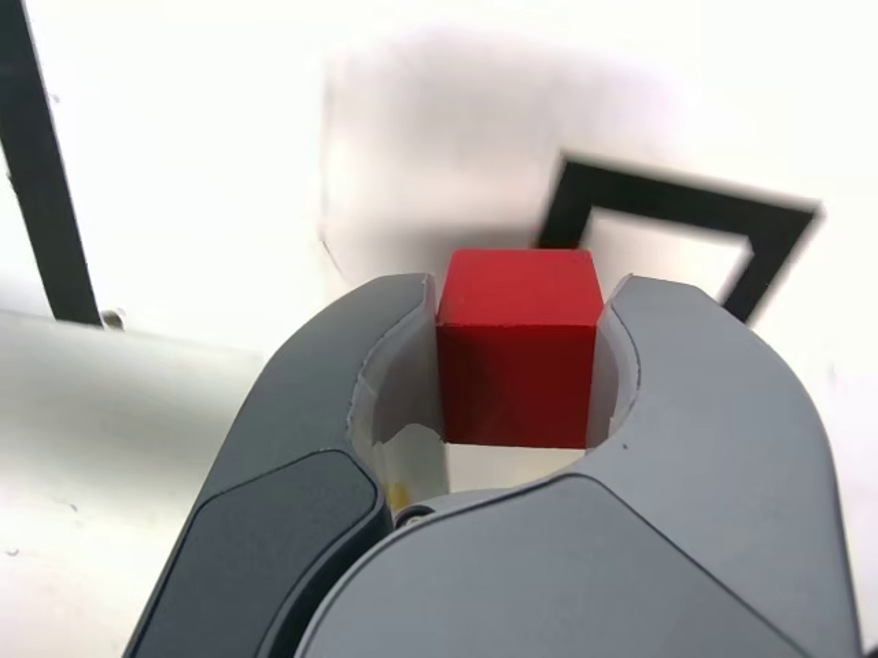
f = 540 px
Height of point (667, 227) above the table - 0.000 m.
